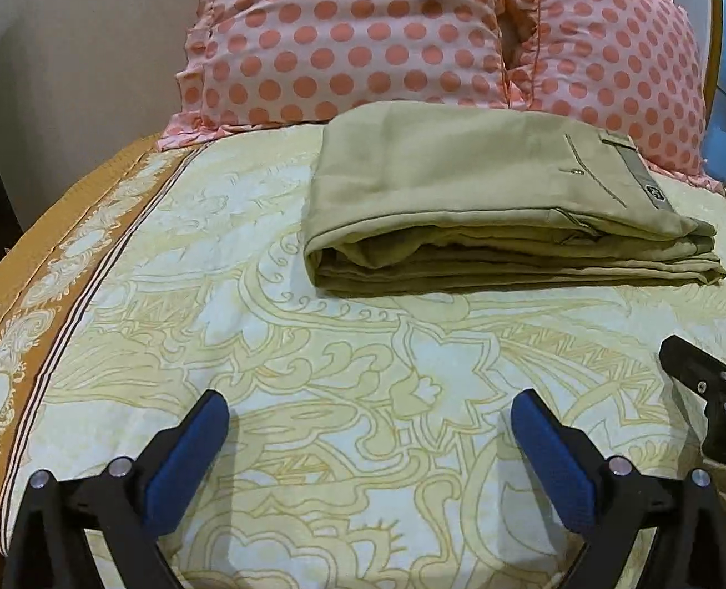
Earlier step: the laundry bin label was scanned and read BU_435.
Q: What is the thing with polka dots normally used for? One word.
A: Sleeping
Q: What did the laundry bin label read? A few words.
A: It read BU_435
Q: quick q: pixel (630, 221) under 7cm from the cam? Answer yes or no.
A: No
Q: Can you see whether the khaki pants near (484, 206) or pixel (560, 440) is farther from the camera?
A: The khaki pants near (484, 206) sits farther back.
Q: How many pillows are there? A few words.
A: Two pillows
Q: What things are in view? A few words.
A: Folded khaki pants, polka dot pillows, patterned bedsheet, gripper
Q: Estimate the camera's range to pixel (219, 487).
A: The depth is 9.4cm.
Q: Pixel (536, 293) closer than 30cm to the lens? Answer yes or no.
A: Yes
